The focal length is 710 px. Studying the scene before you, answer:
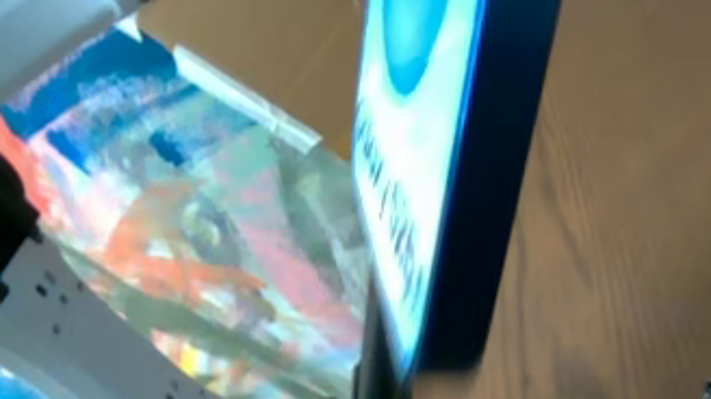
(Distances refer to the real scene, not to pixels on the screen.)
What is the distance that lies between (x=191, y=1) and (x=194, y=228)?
0.366m

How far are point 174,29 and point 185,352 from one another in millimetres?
602

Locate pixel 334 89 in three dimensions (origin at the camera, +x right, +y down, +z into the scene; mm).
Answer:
(-29, -148, 955)

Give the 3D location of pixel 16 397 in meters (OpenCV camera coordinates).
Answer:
(-0.702, 0.411, 1.406)

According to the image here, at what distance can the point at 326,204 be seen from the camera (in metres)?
1.058

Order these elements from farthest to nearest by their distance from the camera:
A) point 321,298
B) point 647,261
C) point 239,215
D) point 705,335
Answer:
point 321,298 > point 239,215 > point 647,261 > point 705,335

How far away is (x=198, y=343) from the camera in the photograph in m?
1.226

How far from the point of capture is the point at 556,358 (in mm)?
501

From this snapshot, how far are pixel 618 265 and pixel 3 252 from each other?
395mm

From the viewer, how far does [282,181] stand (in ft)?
3.410

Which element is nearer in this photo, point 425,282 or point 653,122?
point 425,282

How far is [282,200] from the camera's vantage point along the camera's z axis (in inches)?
41.53

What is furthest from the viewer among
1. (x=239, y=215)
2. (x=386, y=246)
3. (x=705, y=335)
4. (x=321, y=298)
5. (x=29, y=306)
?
(x=321, y=298)

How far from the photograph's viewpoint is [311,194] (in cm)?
104.9

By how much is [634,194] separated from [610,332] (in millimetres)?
113

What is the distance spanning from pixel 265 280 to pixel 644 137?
71.3 centimetres

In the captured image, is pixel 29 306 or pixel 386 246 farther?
pixel 29 306

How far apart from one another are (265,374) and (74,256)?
39.2 cm

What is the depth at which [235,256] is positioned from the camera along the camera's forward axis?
1116 mm

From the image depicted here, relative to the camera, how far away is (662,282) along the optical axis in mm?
458

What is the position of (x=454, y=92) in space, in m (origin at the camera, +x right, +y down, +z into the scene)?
(0.010, -0.011, 0.074)

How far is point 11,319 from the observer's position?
35.4 cm

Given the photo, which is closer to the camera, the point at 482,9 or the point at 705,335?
the point at 482,9
